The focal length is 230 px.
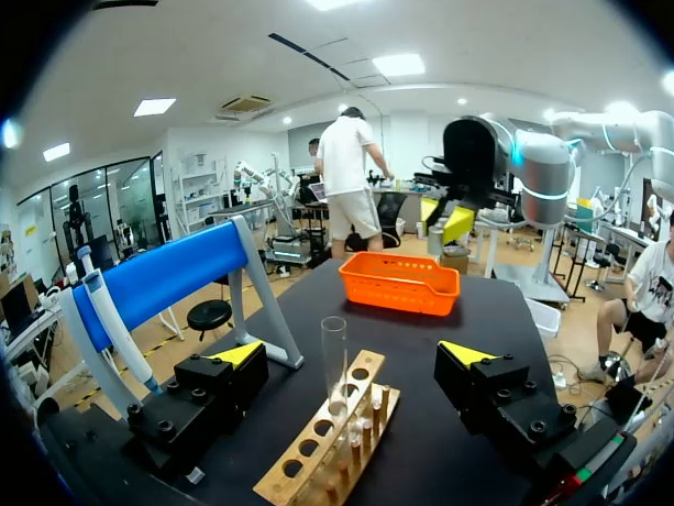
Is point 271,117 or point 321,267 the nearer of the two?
point 321,267

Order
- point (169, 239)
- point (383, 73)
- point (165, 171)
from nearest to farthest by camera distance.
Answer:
point (383, 73) < point (165, 171) < point (169, 239)

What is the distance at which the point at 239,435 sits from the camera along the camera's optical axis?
24.5 cm

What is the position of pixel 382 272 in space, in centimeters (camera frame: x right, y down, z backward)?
(13.1, 5.6, -67.1)

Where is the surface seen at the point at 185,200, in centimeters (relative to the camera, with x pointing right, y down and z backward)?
(-281.1, -97.8, -358.2)

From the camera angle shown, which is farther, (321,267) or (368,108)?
(368,108)

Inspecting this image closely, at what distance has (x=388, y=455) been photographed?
0.212 meters

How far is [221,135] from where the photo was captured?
14.197ft

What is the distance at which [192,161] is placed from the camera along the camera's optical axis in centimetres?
376.5

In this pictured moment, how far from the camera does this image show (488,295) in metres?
0.546

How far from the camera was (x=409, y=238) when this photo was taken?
3746 mm

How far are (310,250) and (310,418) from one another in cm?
257.0

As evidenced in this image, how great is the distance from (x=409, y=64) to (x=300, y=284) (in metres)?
3.018

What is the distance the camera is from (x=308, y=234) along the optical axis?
2.895 metres

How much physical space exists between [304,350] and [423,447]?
291 mm

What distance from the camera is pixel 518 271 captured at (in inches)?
78.86

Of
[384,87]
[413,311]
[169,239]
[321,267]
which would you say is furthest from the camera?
[169,239]

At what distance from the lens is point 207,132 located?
13.120ft

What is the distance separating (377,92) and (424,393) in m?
4.167

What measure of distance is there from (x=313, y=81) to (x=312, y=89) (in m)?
0.348

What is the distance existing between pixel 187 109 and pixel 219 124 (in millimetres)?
1463

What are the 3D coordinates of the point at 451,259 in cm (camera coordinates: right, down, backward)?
(112.2, 5.5, -210.6)

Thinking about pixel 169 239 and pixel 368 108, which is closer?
pixel 368 108
